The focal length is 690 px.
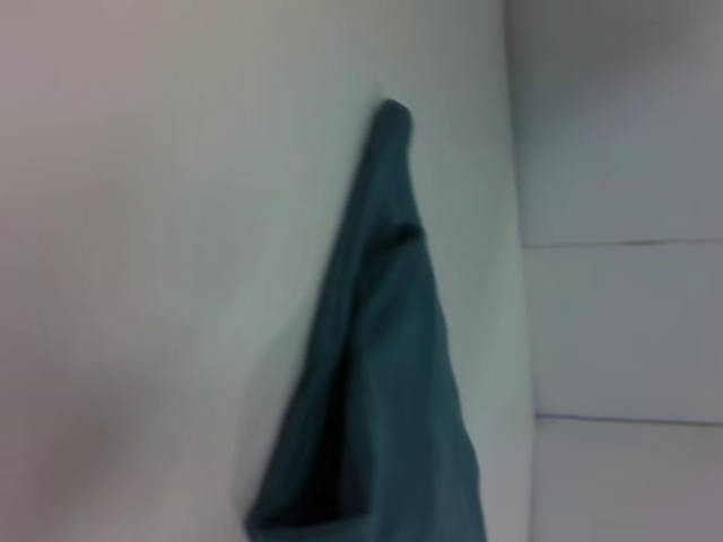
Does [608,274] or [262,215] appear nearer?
[262,215]

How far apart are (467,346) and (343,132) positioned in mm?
337

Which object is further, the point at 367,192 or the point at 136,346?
the point at 367,192

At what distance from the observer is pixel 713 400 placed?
3.817ft

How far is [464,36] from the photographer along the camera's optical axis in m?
0.610

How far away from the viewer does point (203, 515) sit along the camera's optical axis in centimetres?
17.7

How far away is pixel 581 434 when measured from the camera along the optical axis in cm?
124.0

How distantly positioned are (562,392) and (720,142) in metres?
0.510

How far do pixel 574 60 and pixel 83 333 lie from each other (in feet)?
2.935

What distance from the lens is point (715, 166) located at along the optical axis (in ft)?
3.082

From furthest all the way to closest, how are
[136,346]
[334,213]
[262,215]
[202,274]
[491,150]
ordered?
[491,150] → [334,213] → [262,215] → [202,274] → [136,346]

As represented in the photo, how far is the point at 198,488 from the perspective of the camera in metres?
0.175

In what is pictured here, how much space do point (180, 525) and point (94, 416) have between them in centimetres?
4.5

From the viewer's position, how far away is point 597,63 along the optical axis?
90.3cm

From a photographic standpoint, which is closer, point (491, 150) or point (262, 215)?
point (262, 215)

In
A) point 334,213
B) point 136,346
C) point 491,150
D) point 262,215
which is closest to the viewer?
point 136,346

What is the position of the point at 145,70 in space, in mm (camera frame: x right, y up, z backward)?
(-47, 47, -158)

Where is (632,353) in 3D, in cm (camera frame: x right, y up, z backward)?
(46.2, -13.0, -115.1)

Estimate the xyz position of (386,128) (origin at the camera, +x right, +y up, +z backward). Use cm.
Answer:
(1.6, 7.2, -33.4)

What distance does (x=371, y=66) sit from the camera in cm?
33.6

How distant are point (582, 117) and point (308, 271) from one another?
79.9 cm

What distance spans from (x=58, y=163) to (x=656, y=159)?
95.8 cm

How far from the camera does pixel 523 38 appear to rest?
2.982 ft
